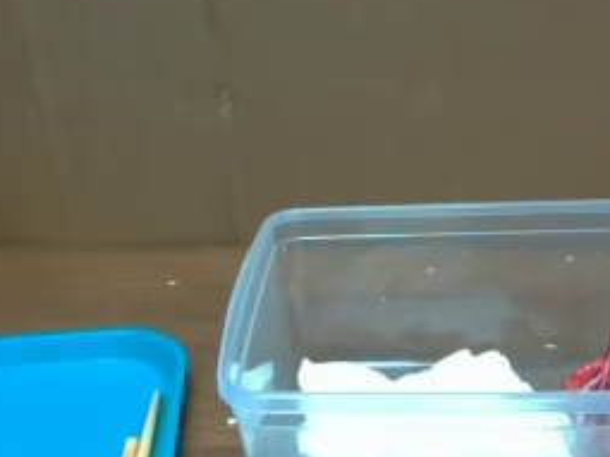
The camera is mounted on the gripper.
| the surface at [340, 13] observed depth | 0.561 metres |
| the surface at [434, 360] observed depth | 0.467 metres |
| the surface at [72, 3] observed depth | 0.588 metres |
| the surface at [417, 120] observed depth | 0.586 metres |
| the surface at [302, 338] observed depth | 0.468 metres |
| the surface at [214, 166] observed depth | 0.627 metres |
